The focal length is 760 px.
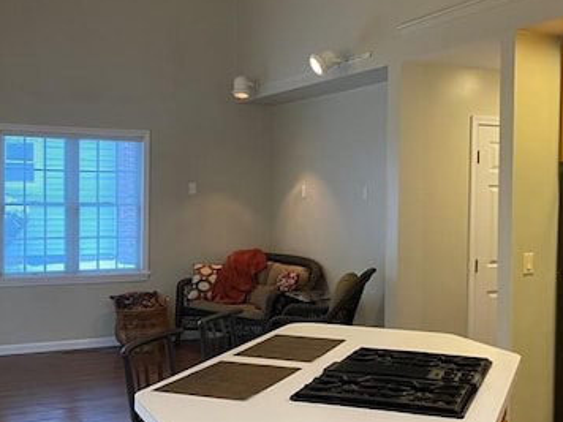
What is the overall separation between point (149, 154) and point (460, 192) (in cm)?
353

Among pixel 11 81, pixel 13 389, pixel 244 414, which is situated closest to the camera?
pixel 244 414

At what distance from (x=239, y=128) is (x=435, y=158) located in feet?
10.7

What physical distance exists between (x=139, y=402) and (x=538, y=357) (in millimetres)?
2472

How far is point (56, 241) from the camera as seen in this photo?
7.28 meters

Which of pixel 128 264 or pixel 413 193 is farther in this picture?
pixel 128 264

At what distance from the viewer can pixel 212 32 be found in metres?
7.72

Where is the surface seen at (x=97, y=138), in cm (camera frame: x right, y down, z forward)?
(-173, -69, 736)

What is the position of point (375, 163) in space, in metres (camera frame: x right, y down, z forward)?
(0.74, -0.37, 5.87)

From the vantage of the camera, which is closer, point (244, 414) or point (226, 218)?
point (244, 414)

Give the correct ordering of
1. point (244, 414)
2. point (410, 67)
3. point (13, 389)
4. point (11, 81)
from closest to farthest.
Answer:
point (244, 414) → point (410, 67) → point (13, 389) → point (11, 81)

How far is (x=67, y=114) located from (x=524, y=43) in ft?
15.5

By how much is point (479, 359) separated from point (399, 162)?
244cm

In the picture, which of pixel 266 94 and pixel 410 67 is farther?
pixel 266 94

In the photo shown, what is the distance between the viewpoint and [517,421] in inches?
152

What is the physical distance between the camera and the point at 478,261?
5.20 m

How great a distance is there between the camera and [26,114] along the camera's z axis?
23.3 ft

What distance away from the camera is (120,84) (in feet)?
24.3

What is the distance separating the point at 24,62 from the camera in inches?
278

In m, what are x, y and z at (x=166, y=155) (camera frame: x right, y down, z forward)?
(-1.12, -0.55, 7.61)

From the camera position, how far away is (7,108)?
7029 mm

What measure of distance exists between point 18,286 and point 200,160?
6.80 feet

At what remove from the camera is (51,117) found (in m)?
7.18
